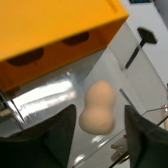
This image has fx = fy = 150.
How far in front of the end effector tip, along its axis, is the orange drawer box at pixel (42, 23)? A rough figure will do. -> around 54 millimeters
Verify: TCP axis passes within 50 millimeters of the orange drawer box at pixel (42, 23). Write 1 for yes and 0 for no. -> 0
